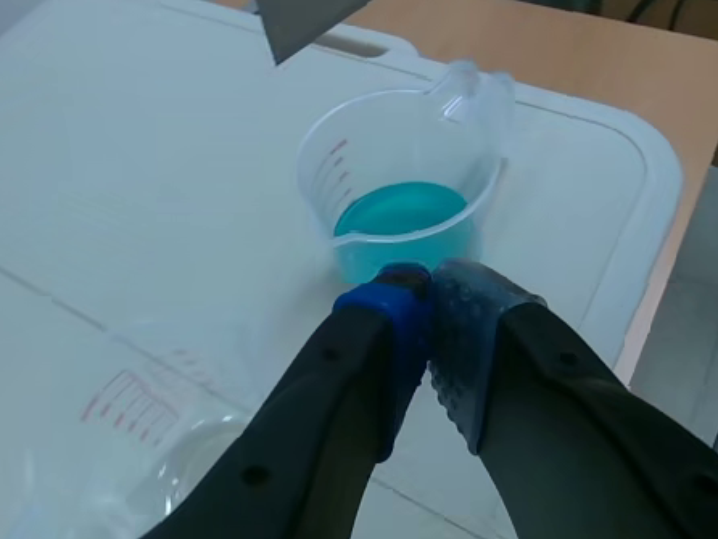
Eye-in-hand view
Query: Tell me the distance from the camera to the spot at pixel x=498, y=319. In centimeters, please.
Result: 10.4 cm
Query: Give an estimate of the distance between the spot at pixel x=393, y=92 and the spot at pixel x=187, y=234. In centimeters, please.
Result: 16.2 cm
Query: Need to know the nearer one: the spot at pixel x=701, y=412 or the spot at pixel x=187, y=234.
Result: the spot at pixel x=187, y=234
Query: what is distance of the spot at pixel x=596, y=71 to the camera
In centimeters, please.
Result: 62.0 cm
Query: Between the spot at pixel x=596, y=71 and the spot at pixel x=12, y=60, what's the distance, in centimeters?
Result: 53.4 cm
